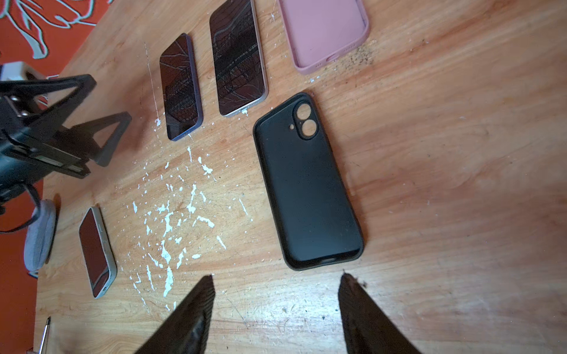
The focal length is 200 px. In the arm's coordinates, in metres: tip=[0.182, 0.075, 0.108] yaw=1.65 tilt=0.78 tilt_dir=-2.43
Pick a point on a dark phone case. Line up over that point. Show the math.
Dark phone case: at (319, 234)
Going straight down, the gripper lands at: (328, 245)
Error right in the image ≈ -0.007 m
Error up in the image ≈ 0.009 m
Image right, in the arm's axes = (cos(yaw), sin(yaw)) = (cos(1.65), sin(1.65)) = (-0.079, 0.997)
Image up, in the arm's axes = (-sin(yaw), cos(yaw)) = (-0.997, -0.079)
Move = error right × image right + error up × image up = -0.007 × (-0.079, 0.997) + 0.009 × (-0.997, -0.079) = (-0.008, -0.008) m
Target = tip + move = (0.182, 0.075) + (-0.008, -0.008) = (0.174, 0.067) m
Distance to move = √((-0.008)² + (-0.008)²) = 0.011 m
Already lined up (within 0.02 m)? 0.011 < 0.02, so yes
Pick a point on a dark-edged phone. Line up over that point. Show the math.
Dark-edged phone: at (178, 69)
Going straight down, the gripper lands at: (328, 245)
Error right in the image ≈ -0.219 m
Error up in the image ≈ 0.223 m
Image right, in the arm's axes = (cos(yaw), sin(yaw)) = (cos(1.65), sin(1.65)) = (-0.079, 0.997)
Image up, in the arm's axes = (-sin(yaw), cos(yaw)) = (-0.997, -0.079)
Move = error right × image right + error up × image up = -0.219 × (-0.079, 0.997) + 0.223 × (-0.997, -0.079) = (-0.205, -0.236) m
Target = tip + move = (0.182, 0.075) + (-0.205, -0.236) = (-0.023, -0.161) m
Distance to move = √((-0.205)² + (-0.236)²) = 0.313 m
Already lined up (within 0.02 m)? 0.313 ≥ 0.02, so no
